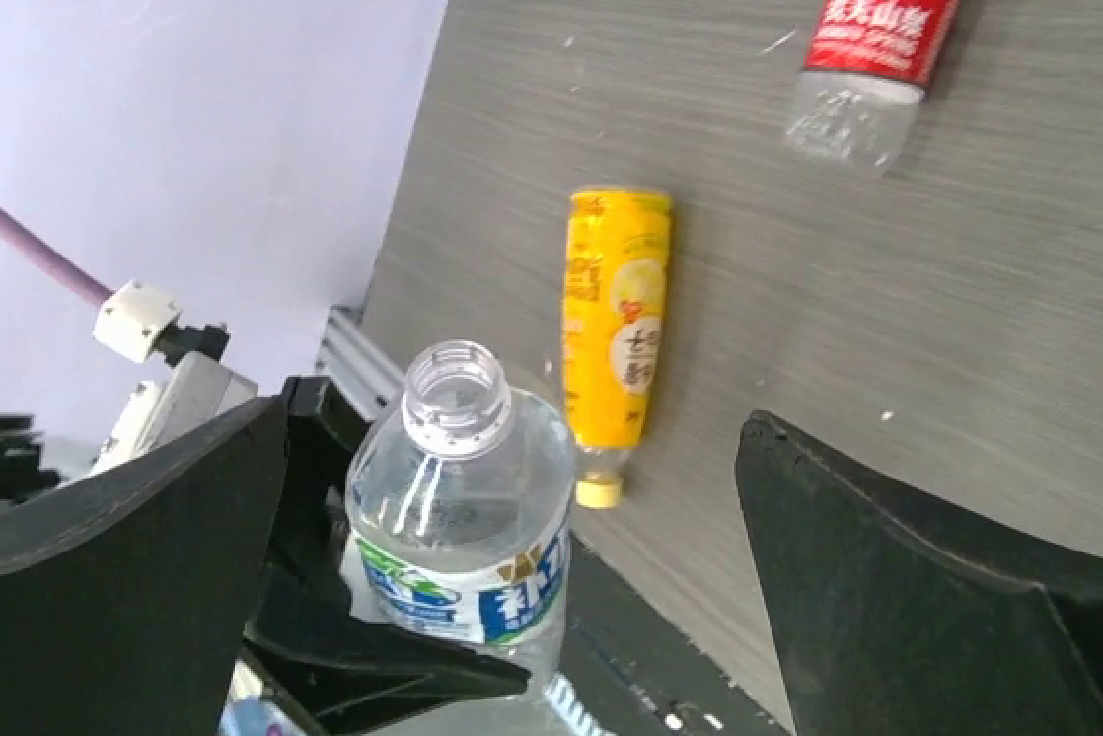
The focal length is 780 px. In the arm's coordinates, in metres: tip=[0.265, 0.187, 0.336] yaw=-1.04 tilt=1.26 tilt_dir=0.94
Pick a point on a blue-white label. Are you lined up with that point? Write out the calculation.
Blue-white label: at (494, 604)
Going straight down, the gripper lands at: (1057, 448)
Gap right in the picture ≈ -0.084 m
Gap up in the picture ≈ -0.052 m
Picture right, in the arm's axes = (cos(yaw), sin(yaw)) = (cos(-1.04), sin(-1.04)) = (0.506, -0.862)
Picture up, in the arm's axes = (-sin(yaw), cos(yaw)) = (0.862, 0.506)
Move = gap right · picture right + gap up · picture up = -0.084 · (0.506, -0.862) + (-0.052) · (0.862, 0.506) = (-0.087, 0.046) m
Target = tip + move = (0.265, 0.187) + (-0.087, 0.046) = (0.178, 0.233) m
Distance to move = √((-0.087)² + 0.046²) = 0.098 m
Lined up (within 0.02 m)? 0.098 ≥ 0.02, so no
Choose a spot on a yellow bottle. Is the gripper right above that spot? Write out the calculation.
Yellow bottle: at (622, 225)
Going straight down, the gripper lands at: (1057, 448)
Gap right in the picture ≈ -0.210 m
Gap up in the picture ≈ 0.143 m
Picture right, in the arm's axes = (cos(yaw), sin(yaw)) = (cos(-1.04), sin(-1.04)) = (0.506, -0.862)
Picture up, in the arm's axes = (-sin(yaw), cos(yaw)) = (0.862, 0.506)
Move = gap right · picture right + gap up · picture up = -0.210 · (0.506, -0.862) + 0.143 · (0.862, 0.506) = (0.017, 0.253) m
Target = tip + move = (0.265, 0.187) + (0.017, 0.253) = (0.282, 0.440) m
Distance to move = √(0.017² + 0.253²) = 0.254 m
Lined up (within 0.02 m)? 0.254 ≥ 0.02, so no
